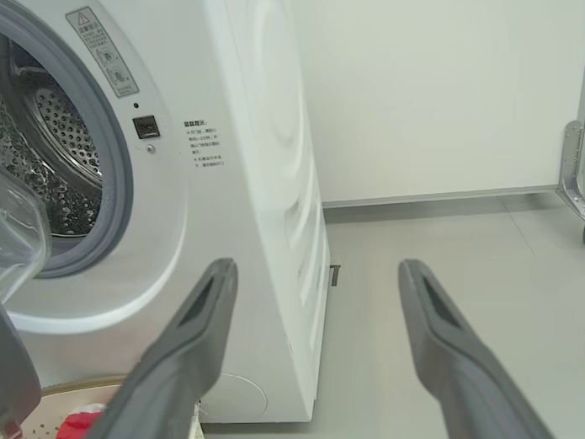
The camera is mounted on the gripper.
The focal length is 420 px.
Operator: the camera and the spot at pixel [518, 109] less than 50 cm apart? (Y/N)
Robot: N.
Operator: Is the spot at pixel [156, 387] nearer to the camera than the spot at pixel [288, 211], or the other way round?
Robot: The spot at pixel [156, 387].
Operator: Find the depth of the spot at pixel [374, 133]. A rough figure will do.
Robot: 94 cm.
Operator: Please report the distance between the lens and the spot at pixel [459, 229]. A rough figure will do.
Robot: 98 cm.
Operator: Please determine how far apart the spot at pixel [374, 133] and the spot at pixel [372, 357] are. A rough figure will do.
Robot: 50 cm.
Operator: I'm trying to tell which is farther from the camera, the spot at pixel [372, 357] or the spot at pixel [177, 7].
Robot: The spot at pixel [372, 357].
